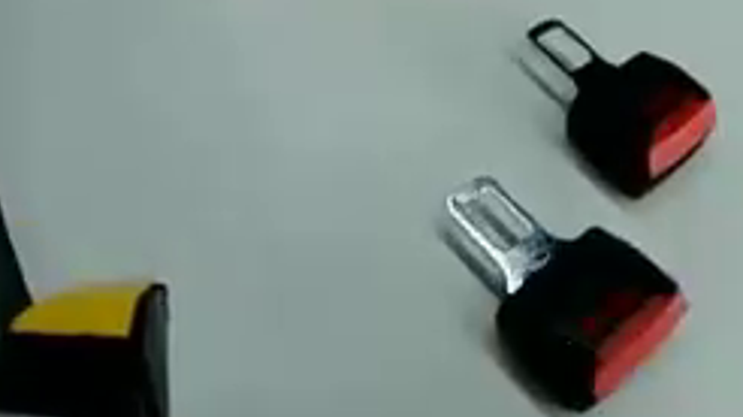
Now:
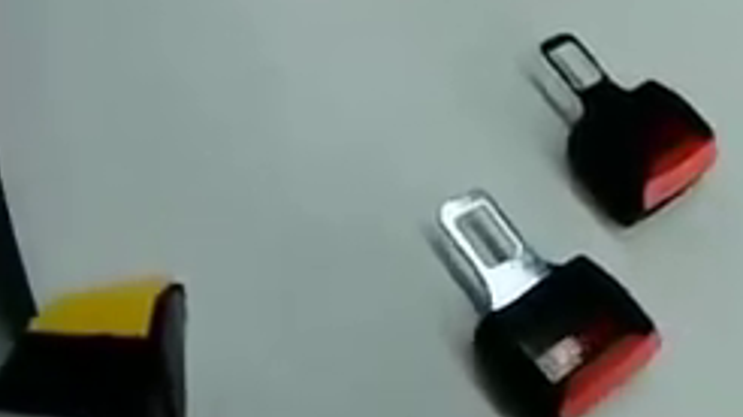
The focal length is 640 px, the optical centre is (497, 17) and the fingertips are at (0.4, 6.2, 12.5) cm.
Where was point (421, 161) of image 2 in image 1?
[419, 158]
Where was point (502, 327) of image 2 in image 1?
[523, 309]
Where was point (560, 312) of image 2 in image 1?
[579, 286]
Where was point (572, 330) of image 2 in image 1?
[594, 303]
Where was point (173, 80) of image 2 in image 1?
[165, 106]
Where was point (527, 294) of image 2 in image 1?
[543, 273]
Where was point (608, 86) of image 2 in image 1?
[599, 64]
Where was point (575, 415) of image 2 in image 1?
[607, 390]
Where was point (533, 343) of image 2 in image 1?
[556, 320]
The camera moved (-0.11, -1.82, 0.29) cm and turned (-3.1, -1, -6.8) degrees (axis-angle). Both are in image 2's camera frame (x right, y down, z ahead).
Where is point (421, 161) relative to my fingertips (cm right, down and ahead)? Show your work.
Same point in image 1: (419, 158)
Lens distortion: small
With the camera's turn undone = (419, 158) rotated by (3.1, 1, 6.8) degrees = (417, 113)
Shift in y = 113 - 161 = -48 px
Pixels from centre = 113 - 17 = 96 px
Depth = (focal length * move down - pixels from centre * move ahead) / shift = (640 * (-1.82) - 96 * 0.29) / (-48) = (-1164.8 - 27.84) / (-48) = -1192.64 / (-48) = 24.8 cm
Right of the camera = (x - centre x) * depth / focal length = (421 - 497) * 24.8 / 640 = -2.9 cm
Down from the camera = (y - centre y) * depth / focal length = (161 - 17) * 24.8 / 640 = 5.6 cm
From the fingertips = (right, down, depth) - fingertips = (-2.9, 5.6, 24.8) - (0.4, 6.2, 12.5) = (-3.3, -0.6, 12.3) cm
Between the fingers? no
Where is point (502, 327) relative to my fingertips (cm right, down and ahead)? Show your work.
Same point in image 1: (523, 309)
Lens distortion: too large to triangulate
Depth ~ 18.0 cm
Right of the camera ~ 0.2 cm
Down from the camera ~ 9.5 cm
From the fingertips = (right, down, depth) - fingertips = (0.2, 9.5, 18.0) - (0.4, 6.2, 12.5) = (-0.2, 3.3, 5.5) cm
Between the fingers? no
